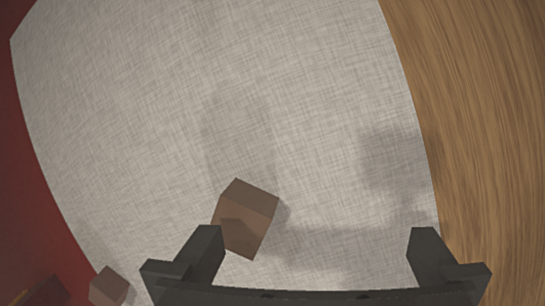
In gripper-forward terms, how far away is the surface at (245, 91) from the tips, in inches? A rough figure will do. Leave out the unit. 2
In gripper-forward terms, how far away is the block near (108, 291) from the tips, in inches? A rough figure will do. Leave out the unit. 1
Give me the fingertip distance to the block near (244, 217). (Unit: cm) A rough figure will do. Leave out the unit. 5
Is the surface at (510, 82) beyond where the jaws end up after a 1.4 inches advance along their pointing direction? yes
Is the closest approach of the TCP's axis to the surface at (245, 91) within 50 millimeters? no
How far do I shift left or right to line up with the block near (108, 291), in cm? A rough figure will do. left 21
